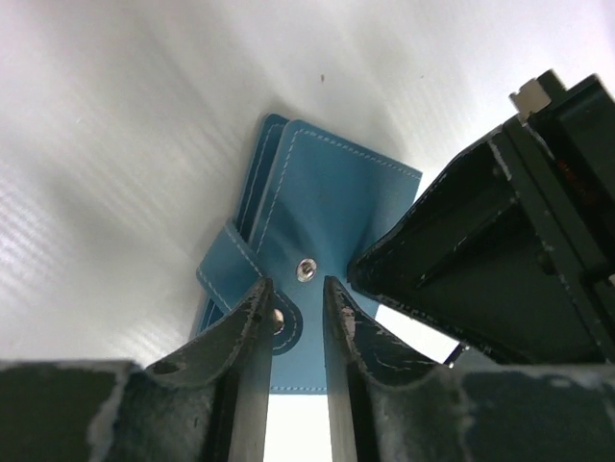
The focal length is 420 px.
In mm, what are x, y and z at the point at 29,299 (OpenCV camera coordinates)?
(-90, 22, 132)

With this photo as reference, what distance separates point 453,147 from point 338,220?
0.084 m

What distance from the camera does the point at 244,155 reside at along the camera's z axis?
156 millimetres

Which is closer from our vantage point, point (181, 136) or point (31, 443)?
point (31, 443)

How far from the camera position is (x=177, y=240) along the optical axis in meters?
0.151

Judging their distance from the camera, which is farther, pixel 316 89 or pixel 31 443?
pixel 316 89

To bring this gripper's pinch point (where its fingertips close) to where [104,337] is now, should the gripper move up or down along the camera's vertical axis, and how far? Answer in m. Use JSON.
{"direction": "down", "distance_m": 0.019}

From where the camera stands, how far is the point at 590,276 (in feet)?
0.285

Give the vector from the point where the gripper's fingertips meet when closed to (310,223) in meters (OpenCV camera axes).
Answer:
(0.005, -0.022, 0.007)

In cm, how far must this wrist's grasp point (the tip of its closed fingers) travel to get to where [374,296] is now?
2.8

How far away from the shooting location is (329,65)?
0.165 meters

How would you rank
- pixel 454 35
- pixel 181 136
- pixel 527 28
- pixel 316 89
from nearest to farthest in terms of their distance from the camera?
pixel 181 136, pixel 316 89, pixel 454 35, pixel 527 28

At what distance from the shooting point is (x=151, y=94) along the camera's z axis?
13.6cm

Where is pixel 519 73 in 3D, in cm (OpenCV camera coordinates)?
(11.1, -8.3, 21.9)

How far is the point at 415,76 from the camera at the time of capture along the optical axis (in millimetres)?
187

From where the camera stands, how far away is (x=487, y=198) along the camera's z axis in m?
0.125

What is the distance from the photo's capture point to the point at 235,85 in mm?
149

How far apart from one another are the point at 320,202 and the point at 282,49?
0.192ft

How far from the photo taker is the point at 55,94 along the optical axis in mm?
123

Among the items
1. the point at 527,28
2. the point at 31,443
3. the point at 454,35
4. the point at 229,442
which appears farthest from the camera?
the point at 527,28

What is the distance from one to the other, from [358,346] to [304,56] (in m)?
0.117

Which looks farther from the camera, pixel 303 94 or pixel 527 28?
pixel 527 28

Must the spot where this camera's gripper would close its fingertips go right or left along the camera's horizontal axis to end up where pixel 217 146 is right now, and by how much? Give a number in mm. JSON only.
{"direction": "left", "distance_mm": 29}

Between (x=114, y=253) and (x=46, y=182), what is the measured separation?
0.101ft

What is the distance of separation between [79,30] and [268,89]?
0.063 m

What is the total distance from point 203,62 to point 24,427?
0.438 feet

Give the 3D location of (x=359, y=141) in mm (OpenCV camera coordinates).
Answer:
(23, -38, 180)
